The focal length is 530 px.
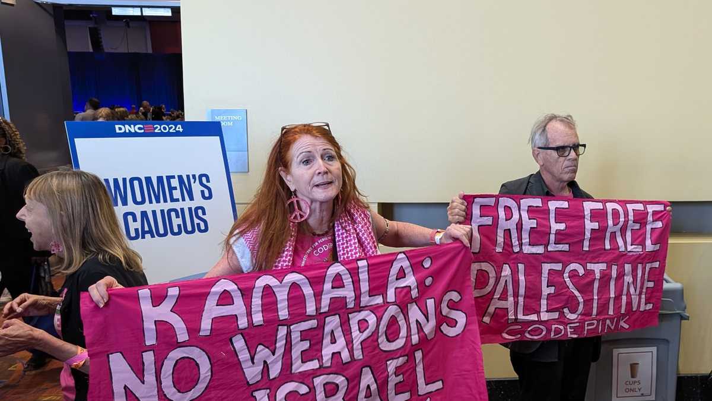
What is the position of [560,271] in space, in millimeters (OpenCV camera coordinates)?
(869, 299, 2252)

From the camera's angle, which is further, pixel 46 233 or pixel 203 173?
pixel 203 173

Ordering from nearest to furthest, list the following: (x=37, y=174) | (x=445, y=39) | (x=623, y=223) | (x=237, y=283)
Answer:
(x=237, y=283) < (x=623, y=223) < (x=445, y=39) < (x=37, y=174)

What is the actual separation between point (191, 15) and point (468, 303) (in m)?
2.08

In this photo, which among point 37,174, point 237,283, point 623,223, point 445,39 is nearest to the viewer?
point 237,283

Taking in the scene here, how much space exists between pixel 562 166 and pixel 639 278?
24.3 inches

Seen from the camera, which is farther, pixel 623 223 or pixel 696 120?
pixel 696 120

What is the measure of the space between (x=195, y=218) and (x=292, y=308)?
1.14 m

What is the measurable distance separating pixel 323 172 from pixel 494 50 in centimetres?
161

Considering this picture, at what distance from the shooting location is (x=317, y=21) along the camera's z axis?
282 cm

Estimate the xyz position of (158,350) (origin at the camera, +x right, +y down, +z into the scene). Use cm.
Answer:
(-56, 43, 150)

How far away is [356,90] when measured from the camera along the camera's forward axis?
113 inches

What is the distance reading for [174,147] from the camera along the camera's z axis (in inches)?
99.7

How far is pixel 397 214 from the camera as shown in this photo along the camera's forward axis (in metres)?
3.09

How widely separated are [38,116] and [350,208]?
20.1 feet

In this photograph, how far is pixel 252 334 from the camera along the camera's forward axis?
62.1 inches

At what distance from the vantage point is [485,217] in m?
2.18

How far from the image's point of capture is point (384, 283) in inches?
67.0

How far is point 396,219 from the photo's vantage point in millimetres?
3102

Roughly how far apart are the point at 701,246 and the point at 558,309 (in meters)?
1.32

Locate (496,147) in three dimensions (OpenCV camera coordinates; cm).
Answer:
(78, -29, 294)

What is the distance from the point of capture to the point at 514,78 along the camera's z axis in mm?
2891
